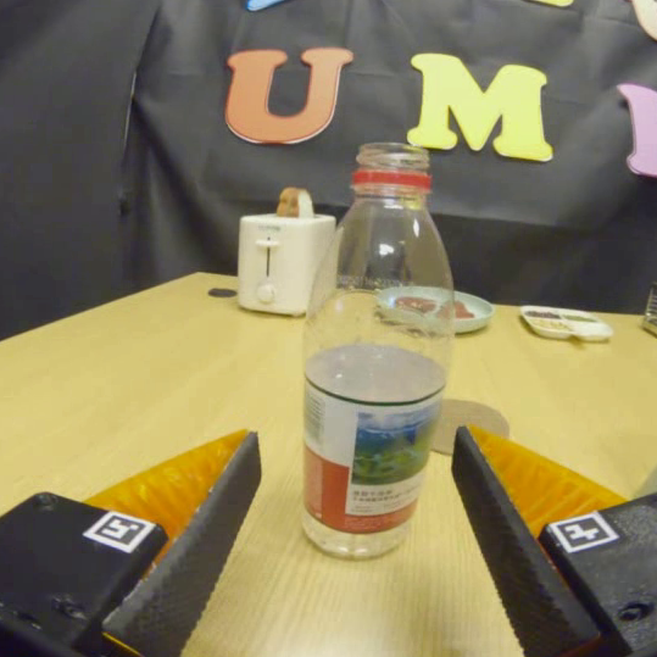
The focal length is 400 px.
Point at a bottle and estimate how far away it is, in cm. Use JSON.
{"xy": [379, 305], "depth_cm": 13.4}
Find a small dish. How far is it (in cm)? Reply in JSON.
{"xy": [558, 323], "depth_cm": 59.1}
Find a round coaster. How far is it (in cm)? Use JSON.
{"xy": [461, 412], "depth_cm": 32.4}
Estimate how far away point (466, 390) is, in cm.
36.7
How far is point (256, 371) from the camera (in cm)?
39.2
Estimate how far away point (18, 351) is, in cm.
32.8
